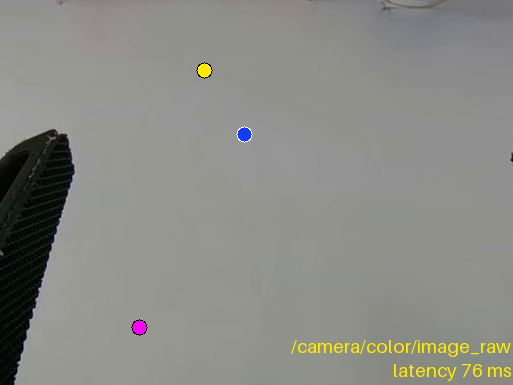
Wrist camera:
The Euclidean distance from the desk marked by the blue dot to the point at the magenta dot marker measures 151 millimeters.
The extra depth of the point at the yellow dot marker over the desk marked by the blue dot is 62 millimeters.
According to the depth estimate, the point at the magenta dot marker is 256 millimeters from the camera.
